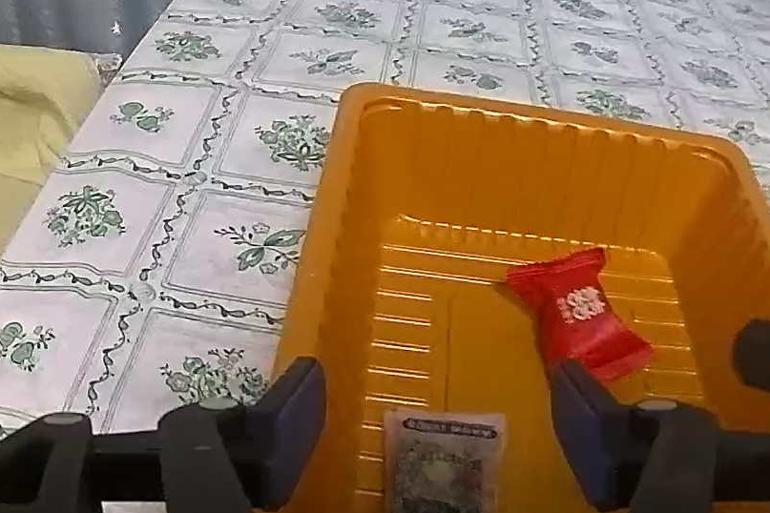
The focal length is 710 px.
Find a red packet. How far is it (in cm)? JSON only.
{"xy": [579, 326], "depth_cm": 30.7}
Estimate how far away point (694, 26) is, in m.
0.64
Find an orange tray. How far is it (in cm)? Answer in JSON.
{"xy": [441, 193], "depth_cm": 37.3}
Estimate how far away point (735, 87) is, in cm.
55.7
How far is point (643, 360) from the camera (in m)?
0.31
